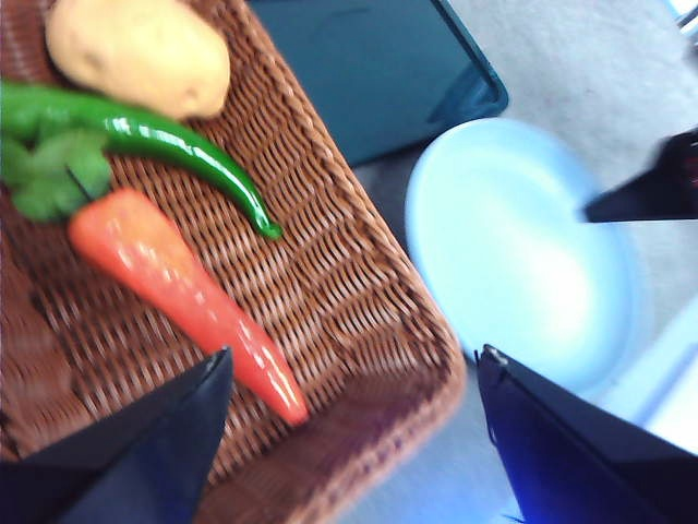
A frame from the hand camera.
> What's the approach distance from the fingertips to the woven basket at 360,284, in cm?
14.1 cm
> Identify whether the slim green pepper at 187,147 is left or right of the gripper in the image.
left
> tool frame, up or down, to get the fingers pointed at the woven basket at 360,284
down
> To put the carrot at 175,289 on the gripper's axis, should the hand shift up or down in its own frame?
down
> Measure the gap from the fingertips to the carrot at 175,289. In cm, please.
13.0 cm
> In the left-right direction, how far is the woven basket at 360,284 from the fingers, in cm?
right 0.2 cm
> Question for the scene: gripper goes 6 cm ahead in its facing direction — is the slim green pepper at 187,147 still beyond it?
yep
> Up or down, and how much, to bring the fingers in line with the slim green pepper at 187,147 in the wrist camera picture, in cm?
up 3.6 cm
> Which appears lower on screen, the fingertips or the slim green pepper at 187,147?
the fingertips
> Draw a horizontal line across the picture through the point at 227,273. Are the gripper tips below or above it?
below
